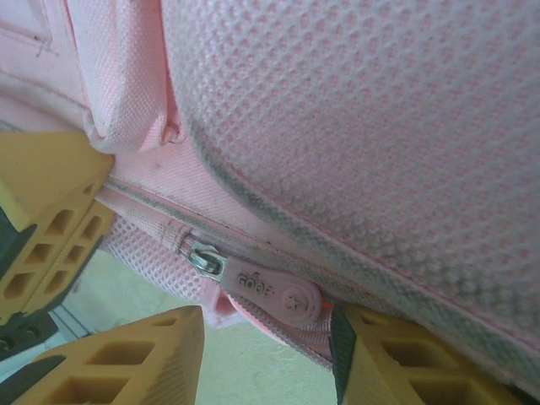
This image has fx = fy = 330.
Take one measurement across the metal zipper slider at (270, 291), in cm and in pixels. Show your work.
True size ≈ 4.6 cm
Edge pixels: (187, 257), (319, 312)
Size in pixels = √((319 - 187)² + (312 - 257)²) = 143 px
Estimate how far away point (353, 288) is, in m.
0.087
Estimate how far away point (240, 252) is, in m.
0.102
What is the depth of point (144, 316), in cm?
26.4
